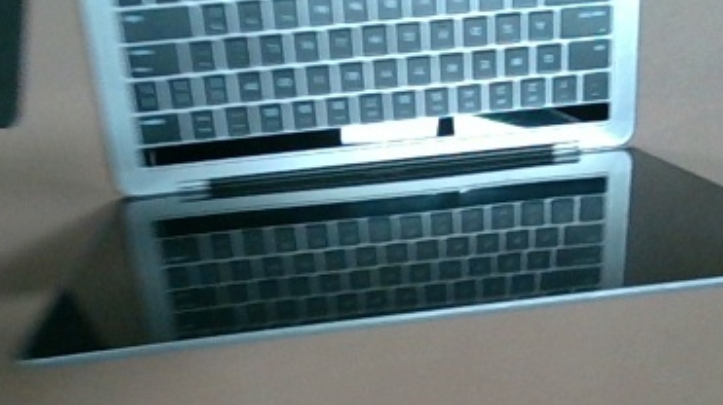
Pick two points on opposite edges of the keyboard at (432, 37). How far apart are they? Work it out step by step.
Real size ≈ 27.1 cm
Opposite edges: (122, 57), (610, 26)
Apparent size = √((610 - 122)² + (57 - 26)²) = 489 px
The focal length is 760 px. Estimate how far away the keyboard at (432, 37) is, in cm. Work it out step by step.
Depth = focal length · real size / apparent size = 760 · 27.1 / 489 = 42.1 cm
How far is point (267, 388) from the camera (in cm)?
48.4
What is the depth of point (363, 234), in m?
0.348
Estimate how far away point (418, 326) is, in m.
0.483
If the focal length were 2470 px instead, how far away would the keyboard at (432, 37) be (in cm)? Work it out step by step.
Depth = focal length · real size / apparent size = 2470 · 27.1 / 489 = 136.9 cm
